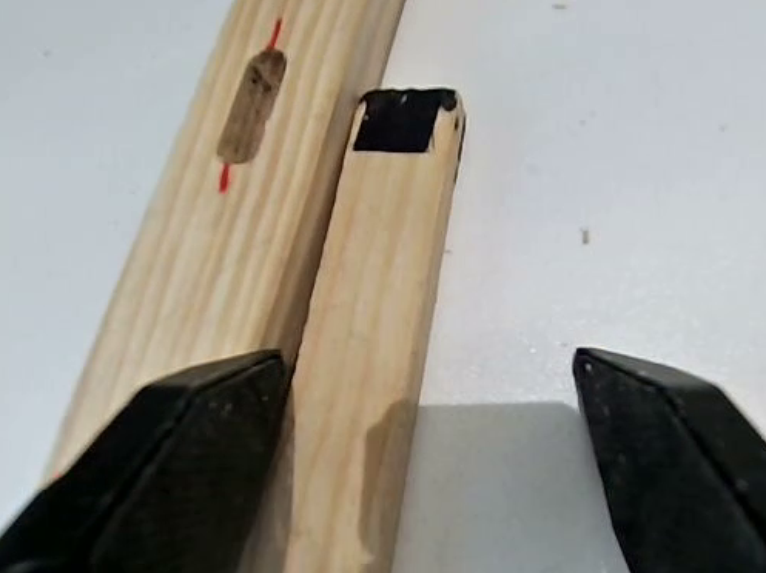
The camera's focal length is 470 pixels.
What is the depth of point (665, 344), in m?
0.094
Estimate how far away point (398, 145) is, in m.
0.105
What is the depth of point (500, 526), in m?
0.090
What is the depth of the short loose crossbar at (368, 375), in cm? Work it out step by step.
True span ≈ 2.6 cm
Endpoints: (296, 363), (420, 385)
Span in the image = √((420 − 296)² + (385 − 363)²) = 126 px
Depth = focal length × true span / span in the image = 470 × 2.6 / 126 = 9.7 cm
